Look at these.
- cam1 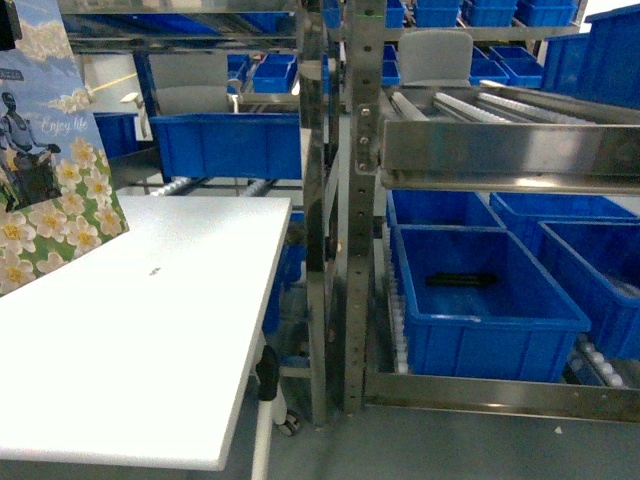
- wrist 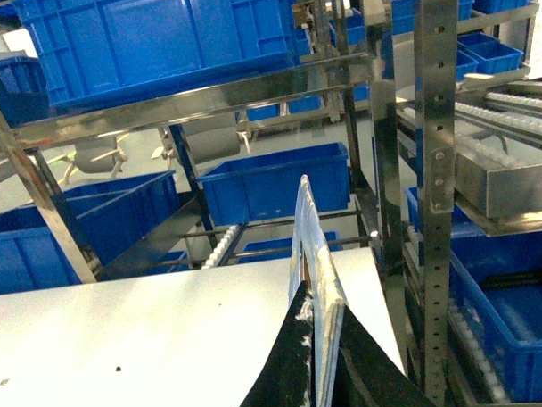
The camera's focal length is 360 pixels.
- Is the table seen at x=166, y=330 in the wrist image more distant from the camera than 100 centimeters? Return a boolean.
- false
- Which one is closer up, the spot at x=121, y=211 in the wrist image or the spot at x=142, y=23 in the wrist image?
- I'd say the spot at x=142, y=23 in the wrist image.
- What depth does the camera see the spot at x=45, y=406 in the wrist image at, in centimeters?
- Maybe 51.4 centimeters.
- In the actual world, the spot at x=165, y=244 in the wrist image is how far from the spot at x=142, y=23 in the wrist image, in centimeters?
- It's about 69.3 centimeters.
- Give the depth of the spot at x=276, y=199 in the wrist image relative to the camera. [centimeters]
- Looks like 106.8 centimeters.
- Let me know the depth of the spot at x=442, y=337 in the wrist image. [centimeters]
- It's 72.4 centimeters away.
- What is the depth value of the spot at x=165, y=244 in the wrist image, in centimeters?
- The spot at x=165, y=244 in the wrist image sits about 109.5 centimeters away.
